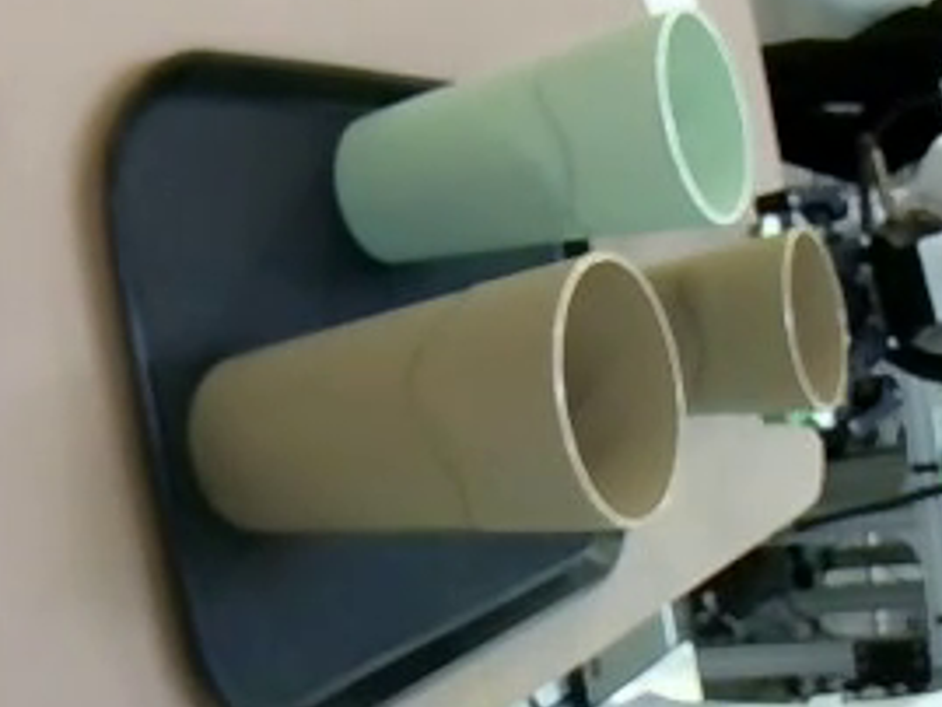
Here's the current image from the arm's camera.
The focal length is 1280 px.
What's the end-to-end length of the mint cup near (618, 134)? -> Probably 17.1 cm.
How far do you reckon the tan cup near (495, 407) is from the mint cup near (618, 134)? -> 14.0 cm or so.
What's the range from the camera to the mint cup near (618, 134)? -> 44.4 cm.
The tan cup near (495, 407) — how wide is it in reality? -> Somewhere near 7.2 cm.
